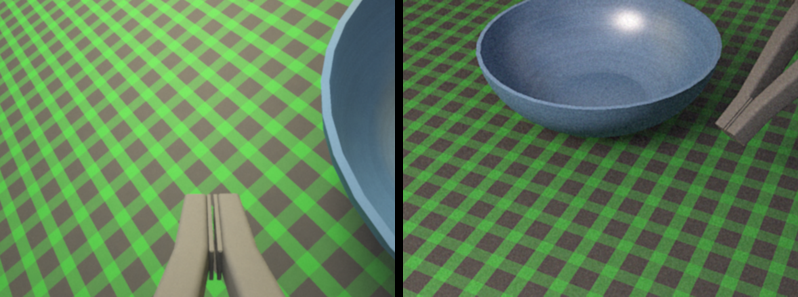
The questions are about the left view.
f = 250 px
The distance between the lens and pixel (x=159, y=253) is 141 millimetres.
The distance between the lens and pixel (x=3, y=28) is 276 millimetres.
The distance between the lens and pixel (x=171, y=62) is 196 millimetres.
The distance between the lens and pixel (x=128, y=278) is 140 millimetres.
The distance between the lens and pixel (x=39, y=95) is 219 millimetres.
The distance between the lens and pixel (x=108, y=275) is 143 millimetres.
